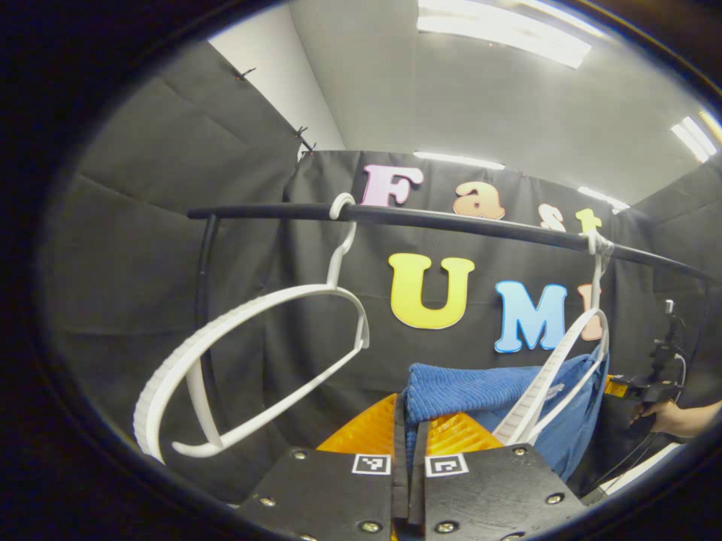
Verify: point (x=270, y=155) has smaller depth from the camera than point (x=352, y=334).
no

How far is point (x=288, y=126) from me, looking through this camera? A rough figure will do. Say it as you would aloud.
one hundred five centimetres

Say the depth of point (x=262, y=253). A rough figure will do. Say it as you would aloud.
ninety-five centimetres

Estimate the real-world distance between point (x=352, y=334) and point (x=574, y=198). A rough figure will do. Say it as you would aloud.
one hundred twenty-two centimetres

